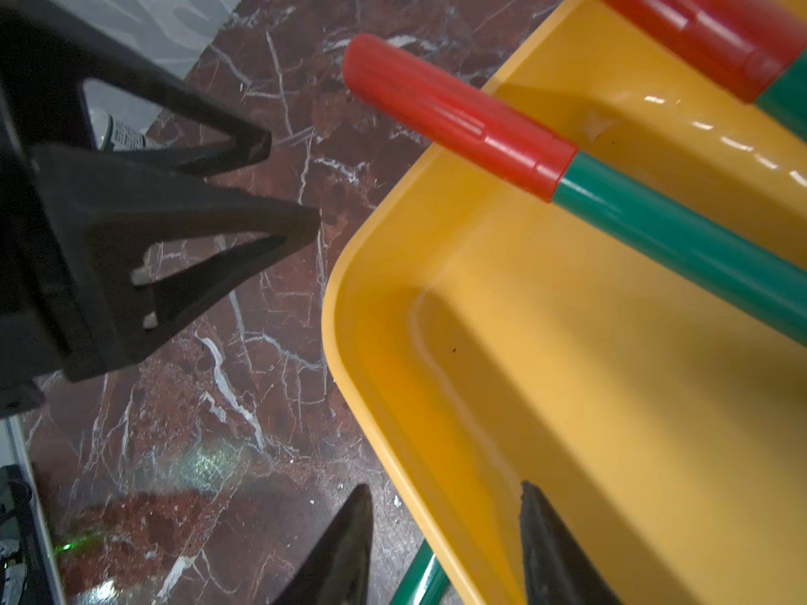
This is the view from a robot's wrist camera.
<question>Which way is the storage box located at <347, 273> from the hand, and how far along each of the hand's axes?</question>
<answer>Left: 2.0 inches, up: 0.9 inches, forward: 4.0 inches.</answer>
